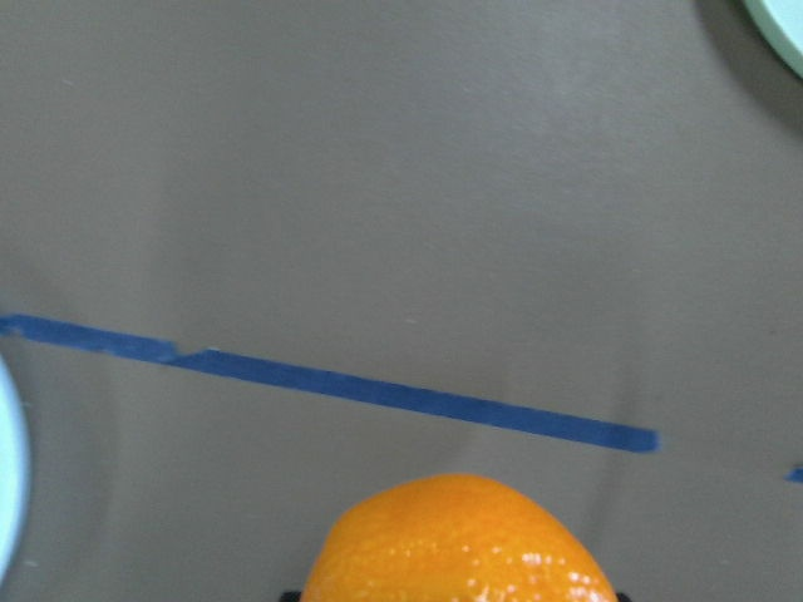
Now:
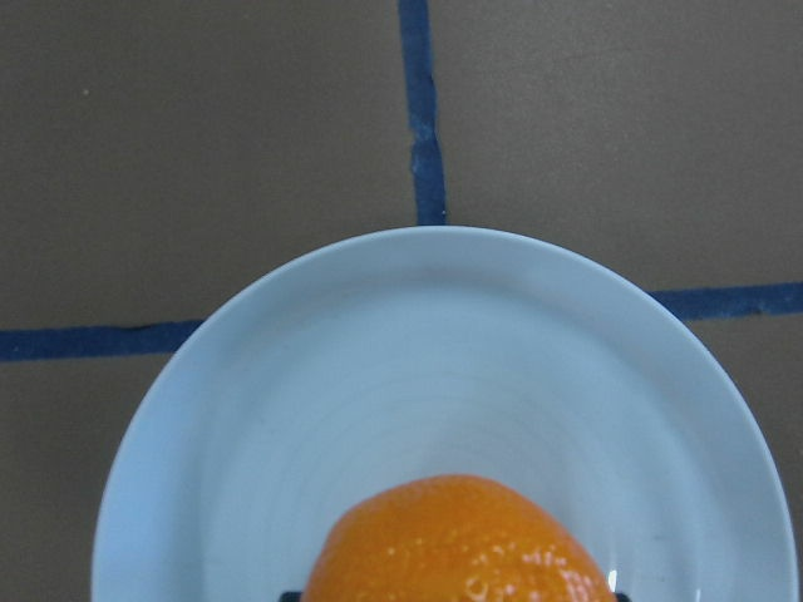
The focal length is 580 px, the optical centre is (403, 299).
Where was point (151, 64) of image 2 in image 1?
out of view
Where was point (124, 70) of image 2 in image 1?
out of view
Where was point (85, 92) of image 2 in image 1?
out of view
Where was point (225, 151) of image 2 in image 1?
out of view
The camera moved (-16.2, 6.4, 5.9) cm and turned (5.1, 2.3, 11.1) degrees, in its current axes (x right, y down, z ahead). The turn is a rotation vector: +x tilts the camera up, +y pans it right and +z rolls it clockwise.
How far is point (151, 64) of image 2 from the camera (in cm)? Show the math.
Same point in image 1: out of view, so can't triangulate
Depth ≈ 20.1 cm
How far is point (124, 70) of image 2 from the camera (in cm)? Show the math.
Same point in image 1: out of view, so can't triangulate
Depth ≈ 20.0 cm
